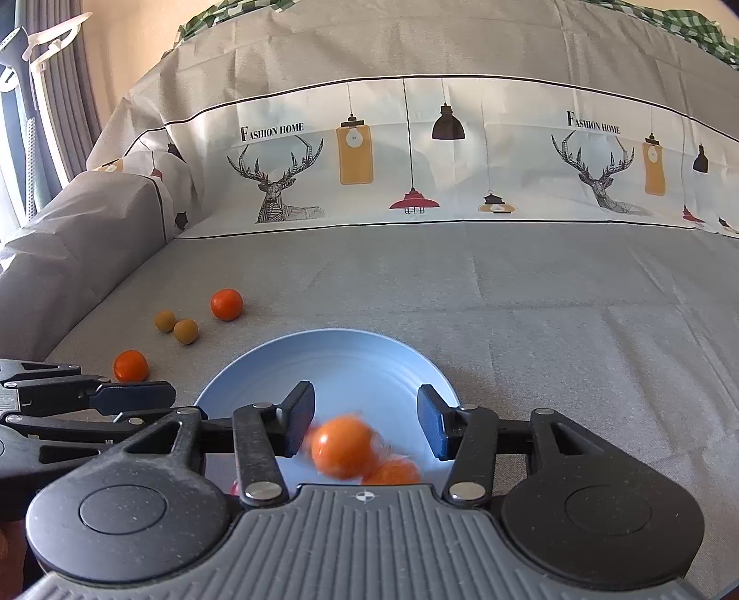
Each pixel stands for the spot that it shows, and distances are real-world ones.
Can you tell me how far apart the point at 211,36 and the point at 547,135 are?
2.256 feet

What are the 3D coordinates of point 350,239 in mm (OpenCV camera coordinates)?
(-22, -102, 484)

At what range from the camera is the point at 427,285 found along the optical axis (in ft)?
1.24

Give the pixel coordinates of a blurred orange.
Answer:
[344,446]

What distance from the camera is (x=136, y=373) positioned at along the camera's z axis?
0.934 ft

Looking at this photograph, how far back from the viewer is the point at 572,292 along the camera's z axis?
1.108 ft

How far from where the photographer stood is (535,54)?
0.44 metres

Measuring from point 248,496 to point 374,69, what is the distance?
63.4 centimetres

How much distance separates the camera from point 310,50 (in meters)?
0.49

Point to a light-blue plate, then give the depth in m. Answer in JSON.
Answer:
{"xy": [347, 351], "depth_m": 0.289}

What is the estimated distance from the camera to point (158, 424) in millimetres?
78

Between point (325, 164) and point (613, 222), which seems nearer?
point (613, 222)

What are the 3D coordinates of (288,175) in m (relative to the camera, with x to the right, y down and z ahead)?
(-0.143, -0.252, 0.596)

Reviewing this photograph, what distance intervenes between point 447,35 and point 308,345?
568 millimetres

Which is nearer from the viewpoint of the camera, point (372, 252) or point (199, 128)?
point (372, 252)

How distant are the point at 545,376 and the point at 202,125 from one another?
27.27 inches

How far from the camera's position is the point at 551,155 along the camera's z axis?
0.51 meters

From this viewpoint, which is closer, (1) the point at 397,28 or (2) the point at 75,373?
(2) the point at 75,373

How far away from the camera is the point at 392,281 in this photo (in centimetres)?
39.0
